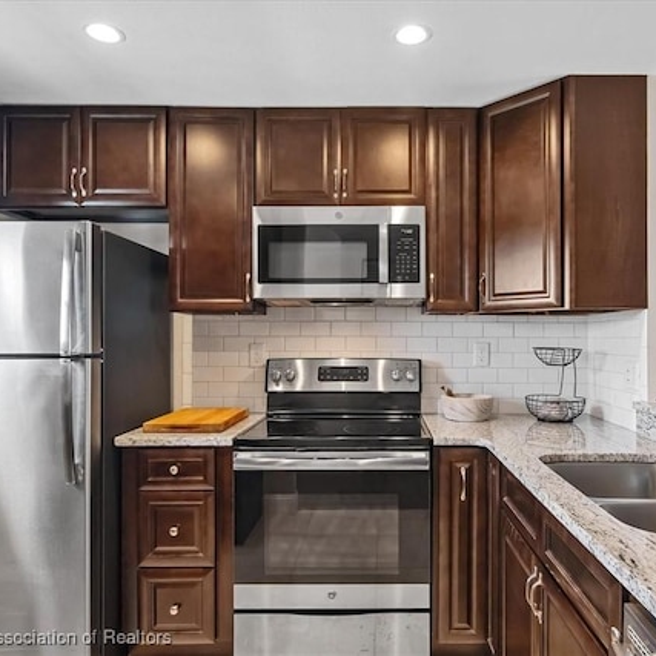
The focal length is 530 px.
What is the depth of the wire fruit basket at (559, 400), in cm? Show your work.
Edge pixels: (555, 347), (555, 422)
Real span ≈ 34.6 cm
Span in pixels = 422 − 347 = 75 px
Distance from the camera = focal length × real span ÷ span in pixels = 530 × 34.6 ÷ 75 = 244.5 cm
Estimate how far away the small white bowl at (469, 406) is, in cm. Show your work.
Edge pixels: (437, 407), (493, 407)
Real span ≈ 24.8 cm
Span in pixels = 493 − 437 = 56 px
Distance from the camera = focal length × real span ÷ span in pixels = 530 × 24.8 ÷ 56 = 234.7 cm
